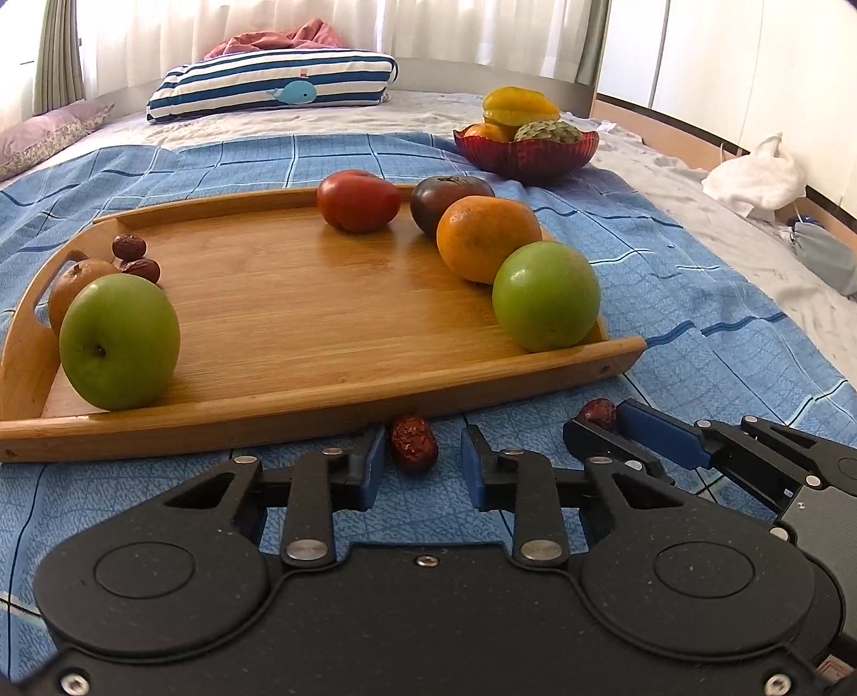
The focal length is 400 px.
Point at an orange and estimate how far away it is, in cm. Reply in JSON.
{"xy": [480, 231], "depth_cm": 22.4}
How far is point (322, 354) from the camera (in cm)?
19.4
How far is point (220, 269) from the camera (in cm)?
24.2
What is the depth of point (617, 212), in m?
0.44
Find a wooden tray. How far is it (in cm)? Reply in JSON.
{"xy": [314, 330], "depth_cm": 20.7}
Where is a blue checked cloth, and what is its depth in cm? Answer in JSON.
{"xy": [724, 356], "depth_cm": 23.9}
